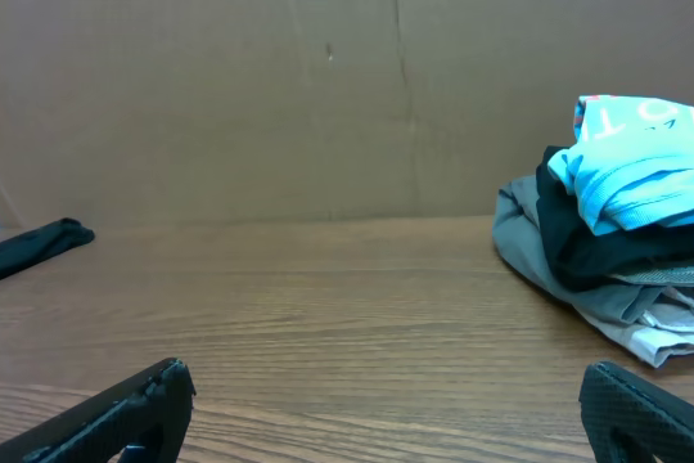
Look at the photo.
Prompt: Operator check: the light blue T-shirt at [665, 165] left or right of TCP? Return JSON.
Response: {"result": "right"}

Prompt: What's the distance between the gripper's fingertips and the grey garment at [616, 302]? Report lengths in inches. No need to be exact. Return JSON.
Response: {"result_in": 12}

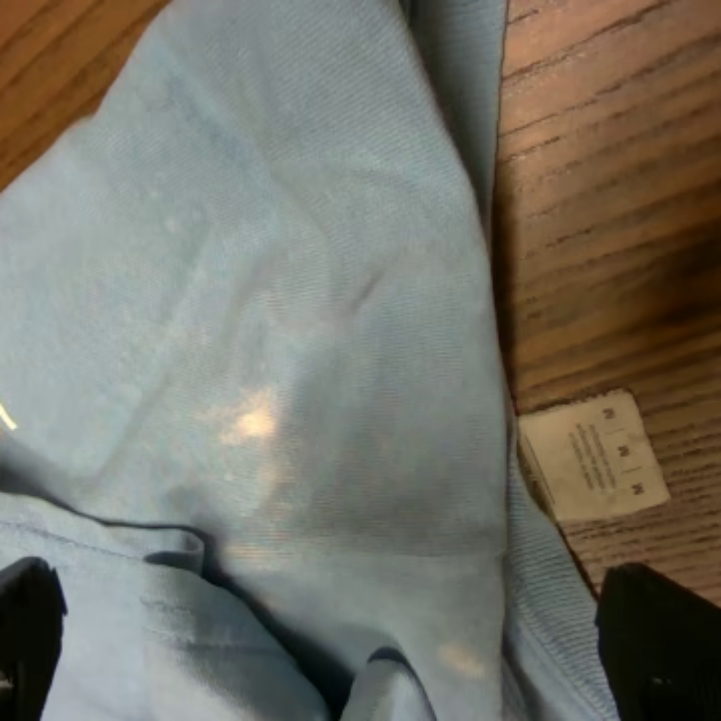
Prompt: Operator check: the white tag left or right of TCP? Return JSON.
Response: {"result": "right"}

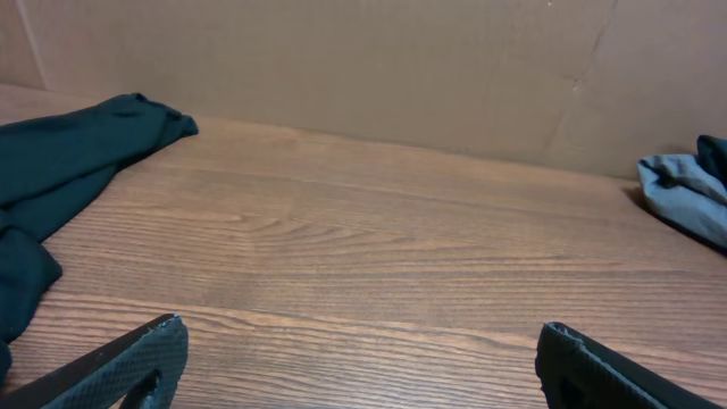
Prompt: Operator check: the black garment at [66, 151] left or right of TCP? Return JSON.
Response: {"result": "left"}

